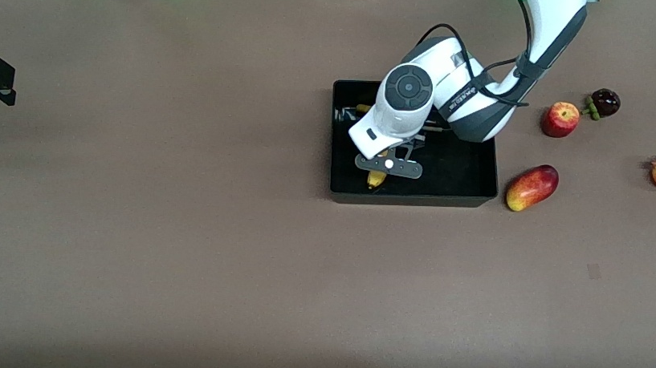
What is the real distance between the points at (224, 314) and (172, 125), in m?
0.42
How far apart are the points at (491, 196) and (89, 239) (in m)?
0.82
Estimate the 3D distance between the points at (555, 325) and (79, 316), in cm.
92.0
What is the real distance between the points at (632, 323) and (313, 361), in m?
0.62
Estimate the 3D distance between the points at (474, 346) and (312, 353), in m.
0.31
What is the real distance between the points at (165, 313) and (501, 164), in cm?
74.9
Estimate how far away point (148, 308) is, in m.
1.02
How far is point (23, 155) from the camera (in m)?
1.12
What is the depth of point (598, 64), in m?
1.20
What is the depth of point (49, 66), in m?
1.19
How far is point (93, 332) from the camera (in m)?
1.01
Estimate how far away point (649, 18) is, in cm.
123.8
